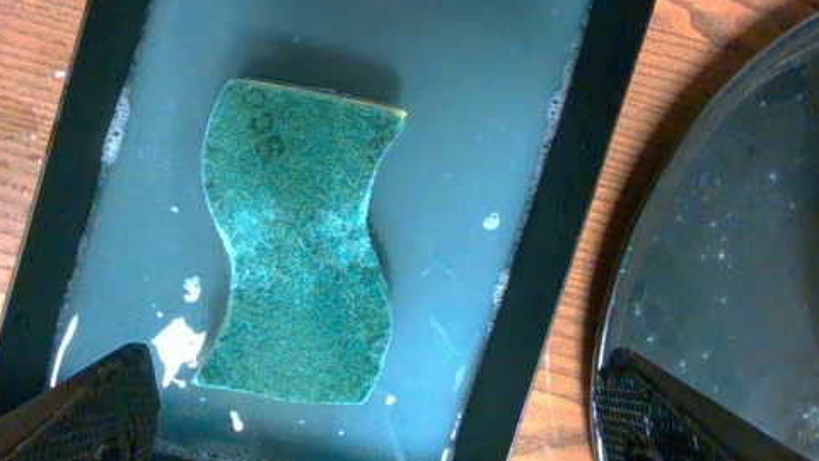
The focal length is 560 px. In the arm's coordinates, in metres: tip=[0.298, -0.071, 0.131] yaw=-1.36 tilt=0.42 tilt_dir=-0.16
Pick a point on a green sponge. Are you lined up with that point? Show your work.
Green sponge: pixel (302, 238)
Where the gripper would land: (326, 252)
Offset right in the image ≈ -0.009 m
Offset up in the image ≈ 0.005 m
Image right, in the arm's axes = (cos(yaw), sin(yaw)) = (cos(-1.36), sin(-1.36)) = (0.209, -0.978)
Image up, in the arm's axes = (-sin(yaw), cos(yaw)) = (0.978, 0.209)
Move = offset right * image right + offset up * image up = -0.009 * (0.209, -0.978) + 0.005 * (0.978, 0.209) = (0.003, 0.010) m
Target = tip + move = (0.298, -0.071) + (0.003, 0.010) = (0.301, -0.061) m
Distance to move = sqrt(0.003^2 + 0.010^2) = 0.010 m
Lined up (within 0.02 m)? 0.010 < 0.02, so yes
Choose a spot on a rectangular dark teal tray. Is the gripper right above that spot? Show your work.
Rectangular dark teal tray: pixel (604, 128)
Where the gripper would land: (326, 252)
Offset right in the image ≈ 0.110 m
Offset up in the image ≈ 0.046 m
Image right, in the arm's axes = (cos(yaw), sin(yaw)) = (cos(-1.36), sin(-1.36)) = (0.209, -0.978)
Image up, in the arm's axes = (-sin(yaw), cos(yaw)) = (0.978, 0.209)
Move = offset right * image right + offset up * image up = 0.110 * (0.209, -0.978) + 0.046 * (0.978, 0.209) = (0.068, -0.098) m
Target = tip + move = (0.298, -0.071) + (0.068, -0.098) = (0.366, -0.169) m
Distance to move = sqrt(0.068^2 + (-0.098)^2) = 0.119 m
Lined up (within 0.02 m)? 0.119 >= 0.02, so no
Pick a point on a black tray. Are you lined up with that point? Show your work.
Black tray: pixel (567, 197)
Where the gripper would land: (326, 252)
Offset right in the image ≈ 0.100 m
Offset up in the image ≈ 0.018 m
Image right, in the arm's axes = (cos(yaw), sin(yaw)) = (cos(-1.36), sin(-1.36)) = (0.209, -0.978)
Image up, in the arm's axes = (-sin(yaw), cos(yaw)) = (0.978, 0.209)
Move = offset right * image right + offset up * image up = 0.100 * (0.209, -0.978) + 0.018 * (0.978, 0.209) = (0.039, -0.094) m
Target = tip + move = (0.298, -0.071) + (0.039, -0.094) = (0.337, -0.165) m
Distance to move = sqrt(0.039^2 + (-0.094)^2) = 0.102 m
Lined up (within 0.02 m)? 0.102 >= 0.02, so no
